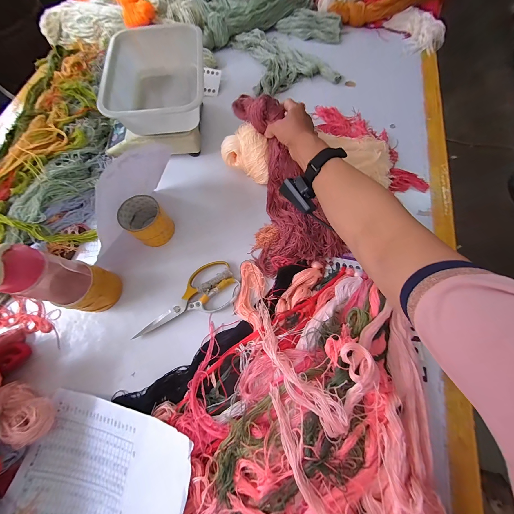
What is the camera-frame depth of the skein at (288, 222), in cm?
45.4
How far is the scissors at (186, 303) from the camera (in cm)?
42.5
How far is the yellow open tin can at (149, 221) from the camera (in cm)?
45.4
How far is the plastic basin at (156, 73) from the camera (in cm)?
49.4
